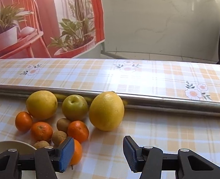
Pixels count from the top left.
the large yellow citrus at (42, 104) distance to camera: 27.7 centimeters.
real distance the long metal pole at (151, 101) to the large yellow citrus at (42, 104): 19.3 centimeters.
depth of the long metal pole at (151, 101): 28.8 centimeters.
the bench at (188, 134) depth (from camera): 25.5 centimeters.
